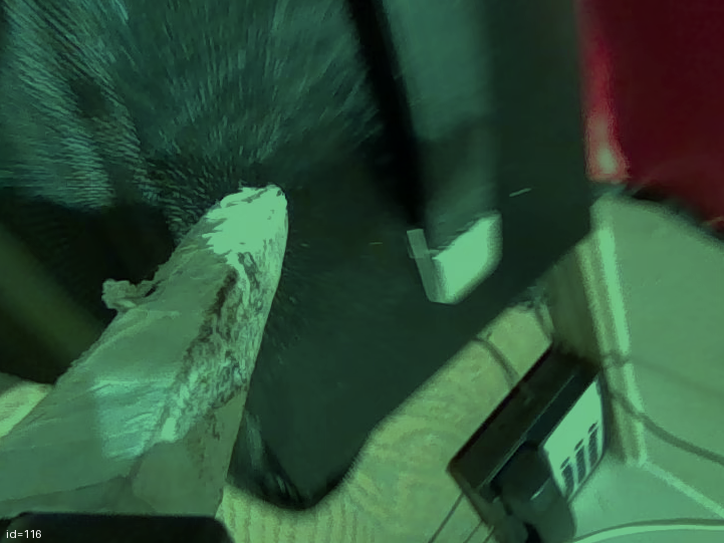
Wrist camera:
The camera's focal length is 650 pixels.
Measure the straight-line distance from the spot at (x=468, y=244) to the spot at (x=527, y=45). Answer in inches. 2.6 inches
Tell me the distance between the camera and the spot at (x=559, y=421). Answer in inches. 22.1 inches
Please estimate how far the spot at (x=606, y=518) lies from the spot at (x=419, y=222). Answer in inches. 24.6 inches
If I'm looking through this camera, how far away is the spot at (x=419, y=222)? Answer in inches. 7.6 inches
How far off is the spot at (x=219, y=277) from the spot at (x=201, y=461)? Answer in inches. 1.0 inches
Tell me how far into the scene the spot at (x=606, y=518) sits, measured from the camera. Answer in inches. 27.1 inches
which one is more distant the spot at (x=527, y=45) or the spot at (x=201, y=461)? the spot at (x=527, y=45)
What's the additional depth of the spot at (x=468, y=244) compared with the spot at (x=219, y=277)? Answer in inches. 4.4 inches
